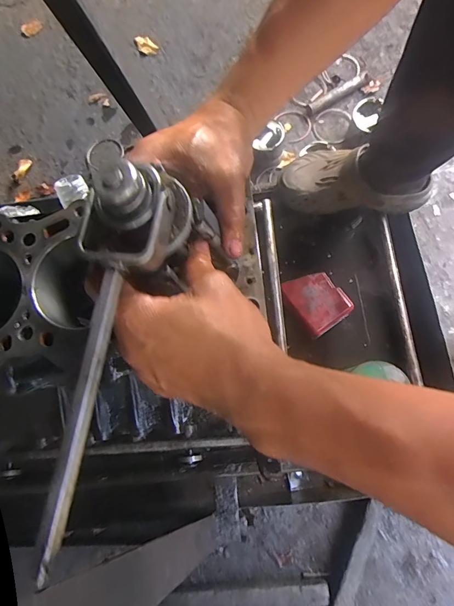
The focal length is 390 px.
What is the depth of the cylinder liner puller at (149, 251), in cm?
22.6
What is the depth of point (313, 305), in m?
0.802
